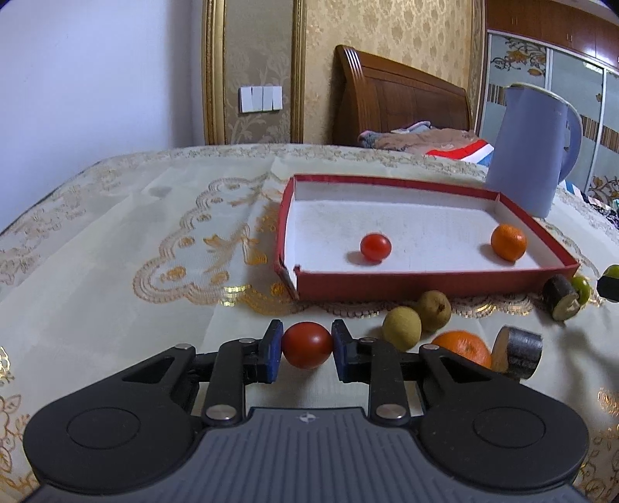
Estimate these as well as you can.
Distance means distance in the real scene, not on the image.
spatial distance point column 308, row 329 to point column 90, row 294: 21.1 cm
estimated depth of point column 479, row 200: 37.5 cm
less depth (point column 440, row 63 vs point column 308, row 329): point column 308, row 329
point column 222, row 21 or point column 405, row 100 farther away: point column 405, row 100
